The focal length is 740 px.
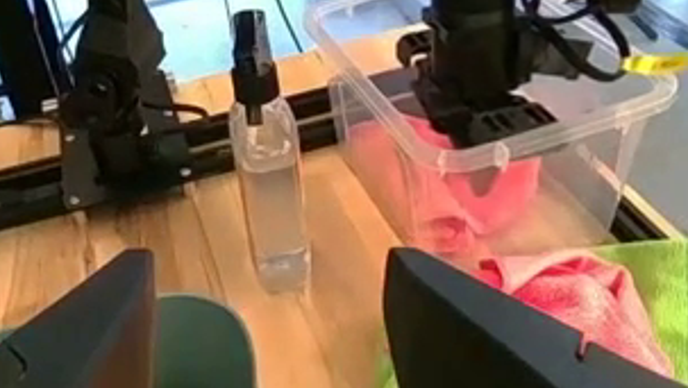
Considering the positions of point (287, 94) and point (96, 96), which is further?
point (287, 94)

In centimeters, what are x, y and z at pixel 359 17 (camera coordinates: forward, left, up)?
(66.4, -1.2, 15.9)

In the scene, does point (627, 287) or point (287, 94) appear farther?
point (287, 94)

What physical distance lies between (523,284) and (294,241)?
0.17 metres

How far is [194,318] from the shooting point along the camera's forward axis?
433 mm

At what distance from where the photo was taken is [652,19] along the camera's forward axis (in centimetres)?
258.7

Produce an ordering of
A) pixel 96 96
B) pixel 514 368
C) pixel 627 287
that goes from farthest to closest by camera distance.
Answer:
pixel 96 96
pixel 627 287
pixel 514 368

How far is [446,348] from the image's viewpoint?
89mm

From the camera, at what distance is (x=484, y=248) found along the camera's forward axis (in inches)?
21.73

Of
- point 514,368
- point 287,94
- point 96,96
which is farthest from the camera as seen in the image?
point 287,94

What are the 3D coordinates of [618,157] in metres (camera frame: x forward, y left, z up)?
(0.544, -0.184, 0.026)

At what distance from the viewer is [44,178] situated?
69.6 cm

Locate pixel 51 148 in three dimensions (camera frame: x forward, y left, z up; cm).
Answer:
(74.4, 31.2, 4.8)

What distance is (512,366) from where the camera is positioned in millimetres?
75

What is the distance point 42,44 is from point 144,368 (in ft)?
3.32

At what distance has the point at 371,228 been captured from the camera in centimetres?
64.7

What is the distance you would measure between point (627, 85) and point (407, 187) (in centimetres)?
16.2

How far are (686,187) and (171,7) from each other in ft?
6.20

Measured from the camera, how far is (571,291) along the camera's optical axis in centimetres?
49.5

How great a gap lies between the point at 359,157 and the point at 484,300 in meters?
0.58

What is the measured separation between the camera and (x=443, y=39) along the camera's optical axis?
0.53 metres

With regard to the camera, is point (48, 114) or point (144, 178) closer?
point (144, 178)

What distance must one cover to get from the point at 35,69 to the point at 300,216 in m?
0.64
